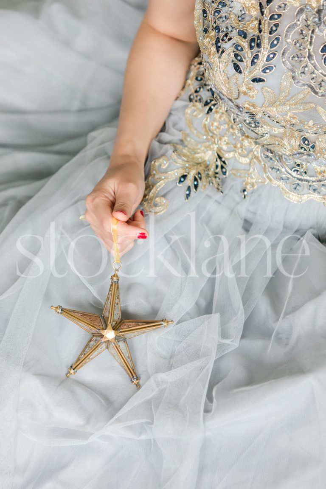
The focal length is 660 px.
[INFO] range to the ornament hanging loop near 116,247: 80cm
[INFO] the gold star ornament near 109,325 depth estimate: 81cm
[INFO] measured depth of the surface at 227,222: 90cm
[INFO] viewer distance to the surface at 224,318: 81cm
[INFO] the surface at 96,268 depth estimate: 86cm
